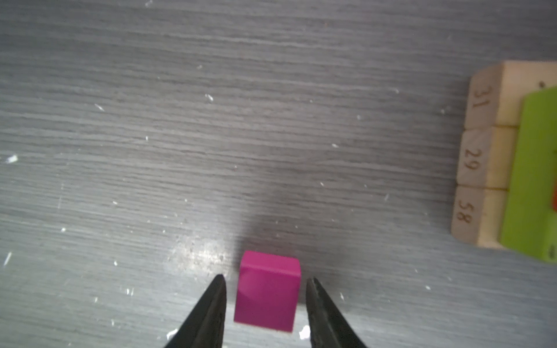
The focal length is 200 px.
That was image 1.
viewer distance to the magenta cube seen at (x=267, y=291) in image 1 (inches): 3.5
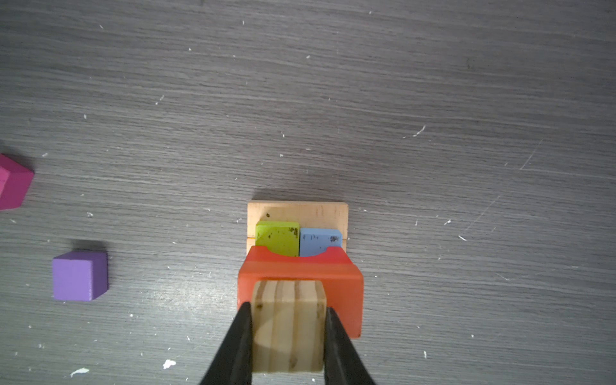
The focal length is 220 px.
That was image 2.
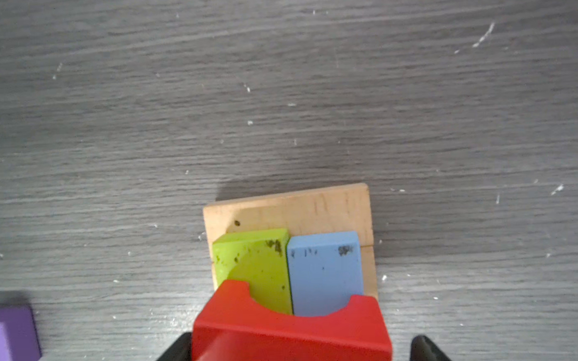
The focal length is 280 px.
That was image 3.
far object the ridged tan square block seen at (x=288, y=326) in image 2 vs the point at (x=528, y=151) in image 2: point at (x=528, y=151) in image 2
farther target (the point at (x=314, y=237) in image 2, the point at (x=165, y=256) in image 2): point at (x=165, y=256) in image 2
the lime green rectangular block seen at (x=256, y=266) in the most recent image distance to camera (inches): 4.4
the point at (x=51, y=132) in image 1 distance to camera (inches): 4.3
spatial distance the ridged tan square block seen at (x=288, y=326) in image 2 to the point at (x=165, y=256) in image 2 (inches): 5.5
